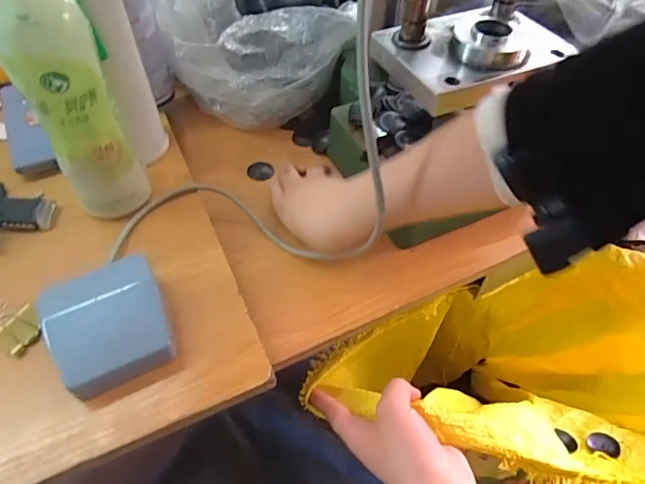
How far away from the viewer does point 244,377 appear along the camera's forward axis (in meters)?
0.320

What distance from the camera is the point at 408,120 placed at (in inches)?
16.86

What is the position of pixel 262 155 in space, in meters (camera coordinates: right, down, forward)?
(-0.066, -0.095, 0.503)

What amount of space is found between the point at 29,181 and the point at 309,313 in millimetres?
303

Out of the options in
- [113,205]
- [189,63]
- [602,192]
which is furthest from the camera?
[189,63]

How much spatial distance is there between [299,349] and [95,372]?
5.69 inches

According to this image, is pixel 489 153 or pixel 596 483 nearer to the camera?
pixel 489 153

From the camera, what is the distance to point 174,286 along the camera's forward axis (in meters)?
0.371

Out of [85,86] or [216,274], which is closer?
[85,86]

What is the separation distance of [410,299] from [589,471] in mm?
174

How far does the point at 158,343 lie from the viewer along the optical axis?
0.317 metres

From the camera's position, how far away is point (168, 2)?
1.610 feet

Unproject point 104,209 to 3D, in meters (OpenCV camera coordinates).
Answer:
(-0.189, -0.028, 0.398)

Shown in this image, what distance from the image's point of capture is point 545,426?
1.277ft

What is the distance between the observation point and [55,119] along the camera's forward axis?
1.094 ft

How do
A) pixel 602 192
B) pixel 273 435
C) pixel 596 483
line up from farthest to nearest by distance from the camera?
pixel 273 435, pixel 596 483, pixel 602 192

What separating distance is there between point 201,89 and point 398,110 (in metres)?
0.212

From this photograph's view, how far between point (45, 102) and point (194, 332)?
0.633 feet

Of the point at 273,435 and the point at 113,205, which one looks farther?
the point at 273,435

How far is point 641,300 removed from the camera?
1.739 ft

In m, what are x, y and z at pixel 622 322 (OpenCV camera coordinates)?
(0.350, 0.094, 0.535)

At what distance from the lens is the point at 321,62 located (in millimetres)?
503

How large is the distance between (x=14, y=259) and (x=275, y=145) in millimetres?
272
